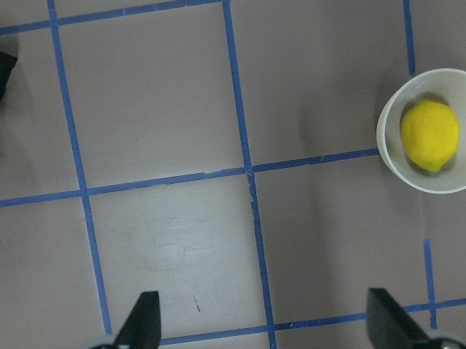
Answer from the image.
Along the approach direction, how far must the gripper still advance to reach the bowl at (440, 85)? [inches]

That'd be 11.4 in.

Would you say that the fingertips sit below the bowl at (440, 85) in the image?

Yes.

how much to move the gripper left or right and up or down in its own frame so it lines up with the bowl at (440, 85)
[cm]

Move 24.8 cm to the right and 14.2 cm up.

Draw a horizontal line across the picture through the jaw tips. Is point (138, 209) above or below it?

In the picture, point (138, 209) is above the jaw tips.

